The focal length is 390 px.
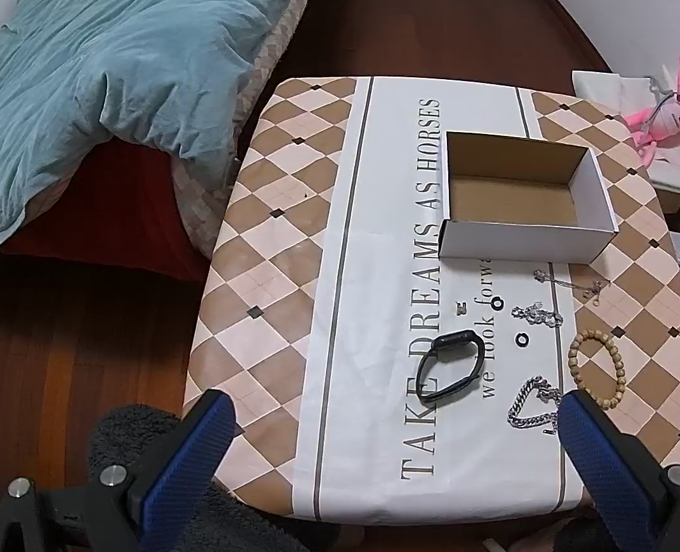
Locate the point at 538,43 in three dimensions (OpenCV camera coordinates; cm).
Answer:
(82.1, -102.3, 131.5)

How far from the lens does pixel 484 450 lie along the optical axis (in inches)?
12.25

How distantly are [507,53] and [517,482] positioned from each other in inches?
60.88

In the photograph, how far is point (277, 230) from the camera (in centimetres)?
43.9

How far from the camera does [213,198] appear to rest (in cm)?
55.2

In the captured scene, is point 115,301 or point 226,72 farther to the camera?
point 115,301

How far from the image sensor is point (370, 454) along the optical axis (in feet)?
1.063

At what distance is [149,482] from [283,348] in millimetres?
310

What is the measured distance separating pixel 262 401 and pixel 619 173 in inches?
21.05

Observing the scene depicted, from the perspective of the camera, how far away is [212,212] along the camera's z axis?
56.8cm

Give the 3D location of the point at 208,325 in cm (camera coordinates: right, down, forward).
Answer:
(-14.0, 5.2, 39.7)

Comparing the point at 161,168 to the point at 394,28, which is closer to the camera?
the point at 161,168

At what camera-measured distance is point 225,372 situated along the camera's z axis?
1.223ft

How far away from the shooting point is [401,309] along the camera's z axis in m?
0.382

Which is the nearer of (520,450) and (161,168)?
(520,450)

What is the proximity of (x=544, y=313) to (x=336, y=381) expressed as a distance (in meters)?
0.219

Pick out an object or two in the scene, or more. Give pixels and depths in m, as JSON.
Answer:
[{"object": "open white cardboard box", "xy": [526, 233], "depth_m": 0.338}, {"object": "teal duvet", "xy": [92, 53], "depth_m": 0.414}, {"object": "low table", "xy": [276, 254], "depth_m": 0.426}]

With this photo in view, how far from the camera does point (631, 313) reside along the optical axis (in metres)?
0.344
